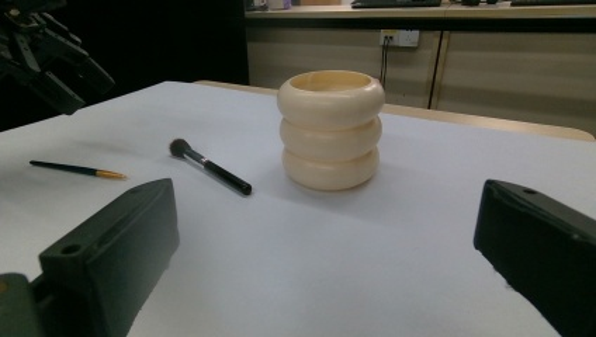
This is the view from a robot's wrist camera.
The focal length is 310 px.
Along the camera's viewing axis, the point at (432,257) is 22.5 centimetres out.
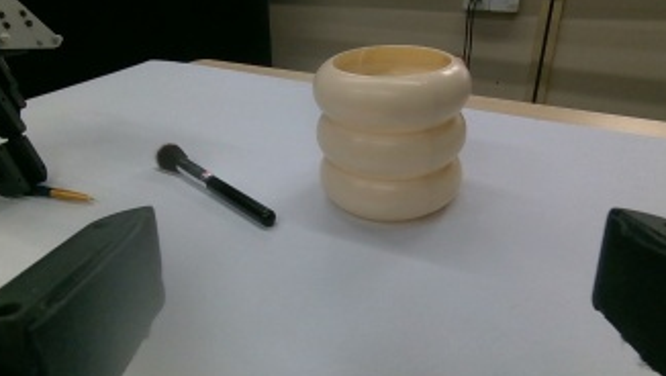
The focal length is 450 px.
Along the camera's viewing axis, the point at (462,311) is 23.0 centimetres out.
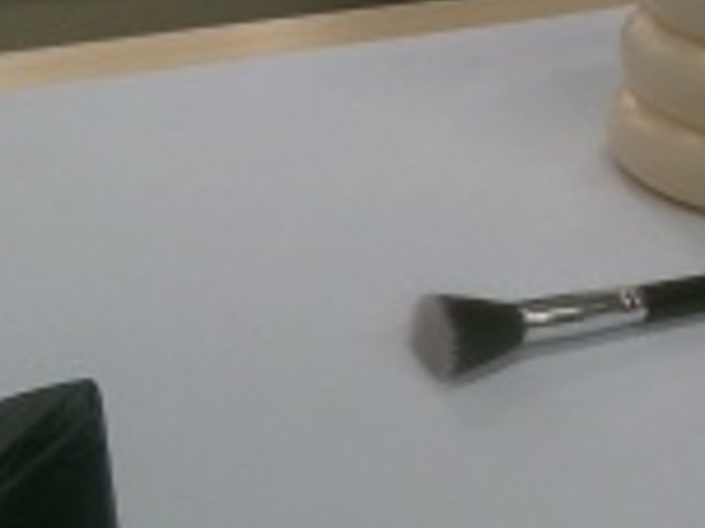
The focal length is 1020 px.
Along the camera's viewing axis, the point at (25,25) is 159.5 centimetres out.
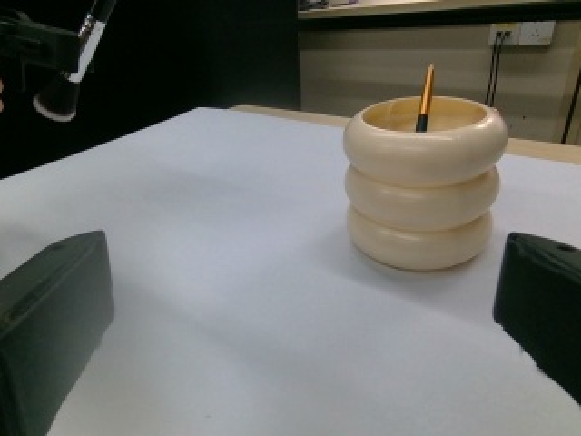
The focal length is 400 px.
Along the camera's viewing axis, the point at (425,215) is 25.2 centimetres out.
